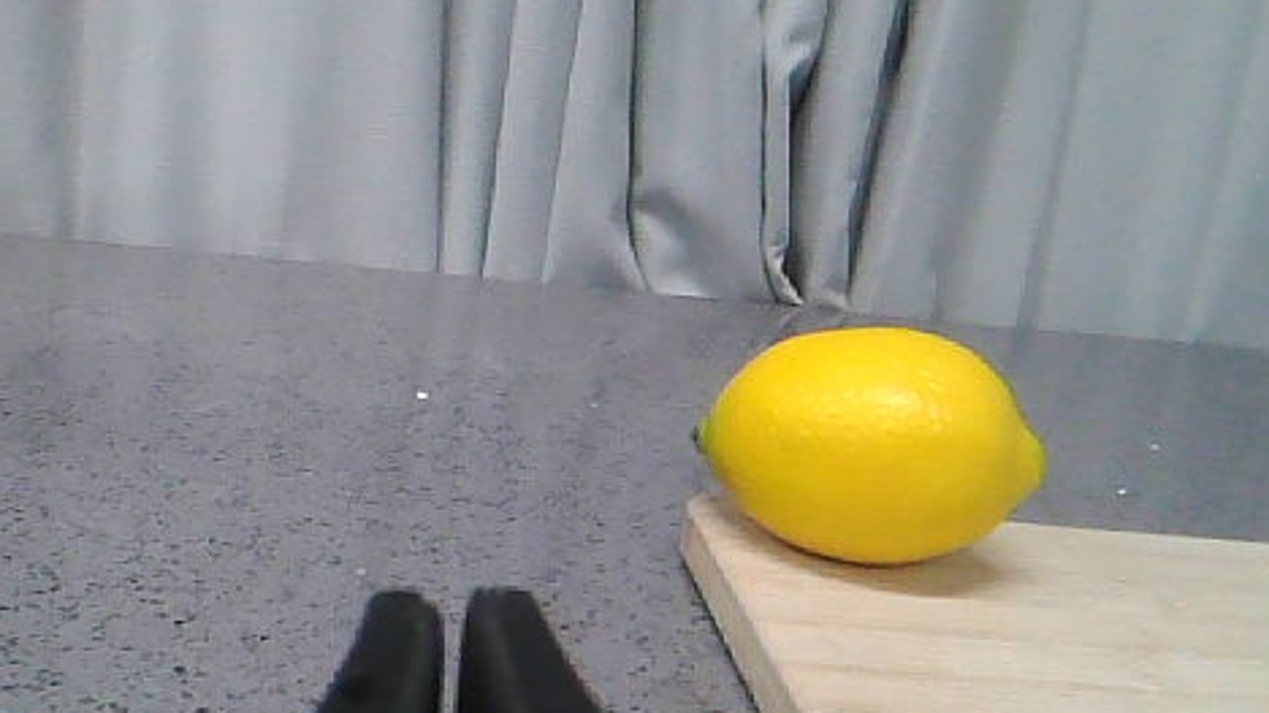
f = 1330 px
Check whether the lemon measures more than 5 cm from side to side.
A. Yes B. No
A. Yes
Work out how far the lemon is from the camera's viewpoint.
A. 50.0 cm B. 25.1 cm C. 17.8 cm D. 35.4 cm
D. 35.4 cm
